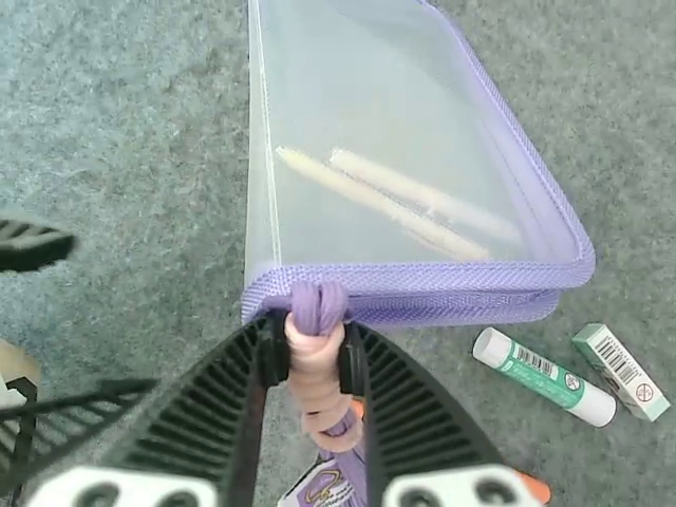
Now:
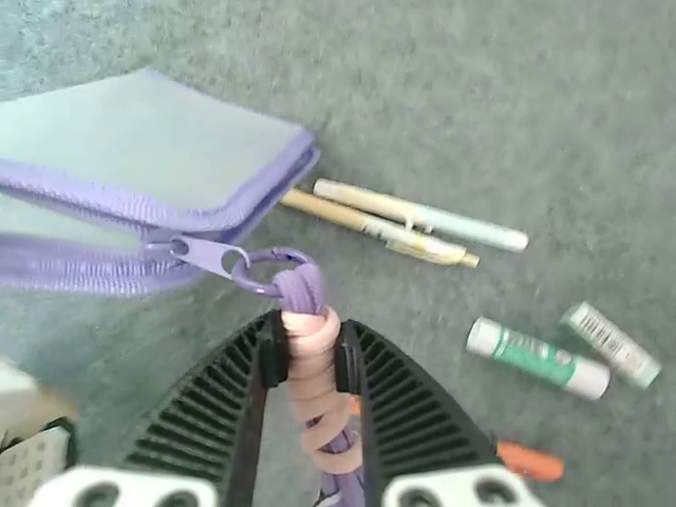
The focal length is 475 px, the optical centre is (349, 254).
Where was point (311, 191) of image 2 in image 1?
[326, 161]
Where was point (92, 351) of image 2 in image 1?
[62, 309]
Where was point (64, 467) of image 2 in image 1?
[23, 430]
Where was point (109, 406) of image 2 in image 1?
[76, 371]
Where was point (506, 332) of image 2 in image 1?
[516, 348]
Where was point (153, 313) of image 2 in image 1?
[134, 275]
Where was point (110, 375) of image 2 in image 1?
[80, 338]
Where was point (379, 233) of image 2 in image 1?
[396, 220]
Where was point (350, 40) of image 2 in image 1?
out of view
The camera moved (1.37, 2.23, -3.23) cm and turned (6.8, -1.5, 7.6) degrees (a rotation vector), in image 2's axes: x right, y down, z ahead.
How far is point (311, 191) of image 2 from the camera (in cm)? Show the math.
Same point in image 1: (326, 161)
Lens distortion: small
Corrected for the turn = (326, 161) rotated by (-6.8, 1.5, -7.6) degrees = (330, 221)
Disparity in y = 221 - 191 = 30 px
Pixels from centre = 221 - 254 = -33 px
Depth = (focal length * move down - pixels from centre * move ahead) / disparity = (475 * 2.23 - (-33) * (-3.23)) / 30 = (1059.25 - 106.59) / 30 = 952.66 / 30 = 31.8 cm
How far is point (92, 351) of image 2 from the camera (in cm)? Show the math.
Same point in image 1: (62, 309)
Lens distortion: small
Corrected for the turn = (62, 309) rotated by (-6.8, 1.5, -7.6) degrees = (85, 403)
Disparity in y = 403 - 351 = 52 px
Pixels from centre = 403 - 254 = 149 px
Depth = (focal length * move down - pixels from centre * move ahead) / disparity = (475 * 2.23 - 149 * (-3.23)) / 52 = (1059.25 - (-481.27)) / 52 = 1540.52 / 52 = 29.6 cm
